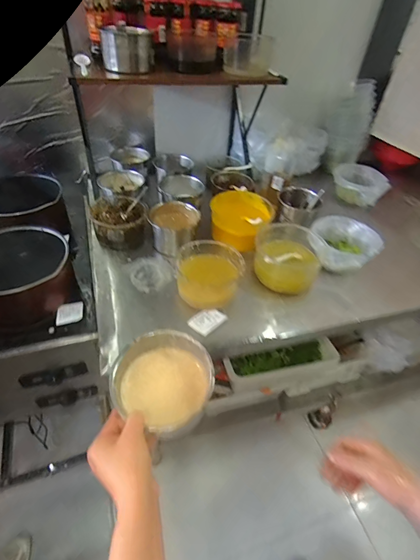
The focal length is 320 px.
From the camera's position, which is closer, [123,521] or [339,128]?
[123,521]

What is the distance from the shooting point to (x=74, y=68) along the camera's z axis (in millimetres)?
809

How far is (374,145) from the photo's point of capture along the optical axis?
1.315 m

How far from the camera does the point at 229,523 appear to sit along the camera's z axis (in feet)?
3.612

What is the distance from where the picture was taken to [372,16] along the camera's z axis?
1.031m

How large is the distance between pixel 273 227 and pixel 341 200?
1.584 feet

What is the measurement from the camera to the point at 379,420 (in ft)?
4.606

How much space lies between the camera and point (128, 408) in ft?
1.450

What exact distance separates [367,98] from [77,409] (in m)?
1.652

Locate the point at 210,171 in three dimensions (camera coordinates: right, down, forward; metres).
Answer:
(0.003, -0.389, 1.158)

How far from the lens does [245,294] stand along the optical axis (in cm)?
78.6

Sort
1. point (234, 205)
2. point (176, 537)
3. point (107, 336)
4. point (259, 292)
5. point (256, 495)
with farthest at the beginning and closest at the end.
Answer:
point (256, 495) → point (176, 537) → point (234, 205) → point (259, 292) → point (107, 336)

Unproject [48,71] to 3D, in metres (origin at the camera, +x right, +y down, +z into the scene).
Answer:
(-0.502, -0.650, 1.003)

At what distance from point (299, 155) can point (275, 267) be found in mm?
649

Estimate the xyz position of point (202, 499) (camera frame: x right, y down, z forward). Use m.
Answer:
(-0.025, 0.764, 1.121)

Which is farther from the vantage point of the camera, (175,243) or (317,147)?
(317,147)

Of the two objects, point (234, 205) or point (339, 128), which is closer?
point (234, 205)

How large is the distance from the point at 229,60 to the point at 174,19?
0.612 feet

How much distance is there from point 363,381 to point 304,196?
86.2cm

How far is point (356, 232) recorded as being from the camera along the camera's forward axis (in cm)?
92.1

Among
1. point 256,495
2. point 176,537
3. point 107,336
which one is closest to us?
point 107,336

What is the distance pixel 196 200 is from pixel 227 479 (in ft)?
3.252

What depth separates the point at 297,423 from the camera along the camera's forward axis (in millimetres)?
1355
